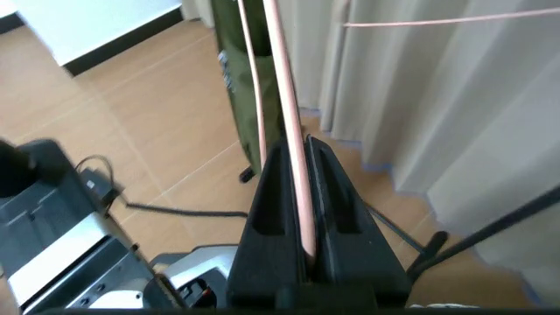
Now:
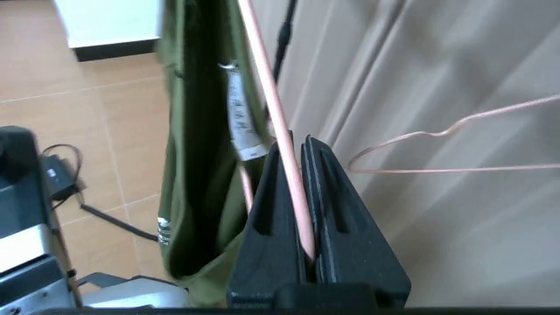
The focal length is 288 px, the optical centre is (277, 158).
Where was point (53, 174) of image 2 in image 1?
[92, 185]
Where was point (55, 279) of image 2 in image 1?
[123, 254]
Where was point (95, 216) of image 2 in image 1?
[142, 210]
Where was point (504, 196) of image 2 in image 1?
[535, 57]
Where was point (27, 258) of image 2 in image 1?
[93, 243]
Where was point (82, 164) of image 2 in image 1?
[113, 168]
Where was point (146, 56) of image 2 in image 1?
[134, 49]
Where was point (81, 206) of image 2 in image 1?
[127, 205]
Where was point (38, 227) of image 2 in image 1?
[91, 216]
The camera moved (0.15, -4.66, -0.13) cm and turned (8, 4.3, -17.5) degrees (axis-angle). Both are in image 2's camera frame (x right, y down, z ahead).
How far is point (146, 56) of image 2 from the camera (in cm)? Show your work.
In image 1: (134, 49)
Lens distortion: small
Corrected for the turn = (134, 49) rotated by (-8, -4.3, 17.5) degrees = (148, 50)
Shift in y = 50 − 56 = -6 px, too small to triangulate
Depth ≈ 180.7 cm
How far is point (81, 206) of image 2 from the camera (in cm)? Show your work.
In image 1: (127, 205)
Lens distortion: small
Corrected for the turn = (127, 205) rotated by (-8, -4.3, 17.5) degrees = (81, 195)
Shift in y = 195 − 206 = -11 px
Pixels from centre = 195 − 158 = 37 px
Depth = (focal length × move down − pixels from centre × move ahead) / shift = (288 × (-4.66) − 37 × (-0.13)) / (-11) = (-1342.08 − (-4.81)) / (-11) = -1337.27 / (-11) = 121.6 cm
